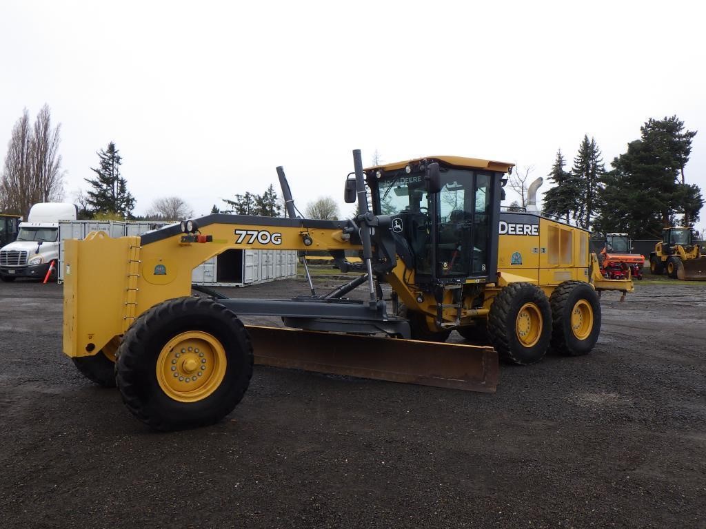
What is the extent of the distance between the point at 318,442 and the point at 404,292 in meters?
3.16

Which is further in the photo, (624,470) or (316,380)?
(316,380)

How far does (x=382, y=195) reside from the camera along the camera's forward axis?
7.62 metres

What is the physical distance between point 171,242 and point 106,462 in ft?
6.38

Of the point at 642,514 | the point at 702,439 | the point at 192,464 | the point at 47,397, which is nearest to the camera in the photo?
the point at 642,514

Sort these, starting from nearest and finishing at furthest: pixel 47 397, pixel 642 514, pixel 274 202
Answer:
pixel 642 514 < pixel 47 397 < pixel 274 202

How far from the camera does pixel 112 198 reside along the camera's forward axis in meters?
51.2

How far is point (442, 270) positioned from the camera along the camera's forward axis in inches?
280

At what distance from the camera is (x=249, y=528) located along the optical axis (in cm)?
310

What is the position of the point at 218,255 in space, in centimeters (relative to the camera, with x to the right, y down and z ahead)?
(-139, -9, 580)

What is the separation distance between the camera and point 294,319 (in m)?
6.69

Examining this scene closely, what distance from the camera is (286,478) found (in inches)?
148

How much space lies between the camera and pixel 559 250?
8.81 meters

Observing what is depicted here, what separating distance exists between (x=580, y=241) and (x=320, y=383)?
17.7 feet

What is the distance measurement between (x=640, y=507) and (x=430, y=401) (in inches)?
96.9

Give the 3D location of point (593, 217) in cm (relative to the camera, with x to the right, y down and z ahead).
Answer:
(2267, -444, 5294)

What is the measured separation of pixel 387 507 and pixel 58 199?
47872 millimetres

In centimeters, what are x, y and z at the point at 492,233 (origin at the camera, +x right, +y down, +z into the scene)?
(189, -42, 762)

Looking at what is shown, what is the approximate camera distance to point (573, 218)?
1954 inches

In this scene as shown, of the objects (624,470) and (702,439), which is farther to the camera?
(702,439)

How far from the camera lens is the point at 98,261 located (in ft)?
15.4

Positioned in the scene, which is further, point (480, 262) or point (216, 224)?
point (480, 262)

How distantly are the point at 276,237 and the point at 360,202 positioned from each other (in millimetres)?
1043
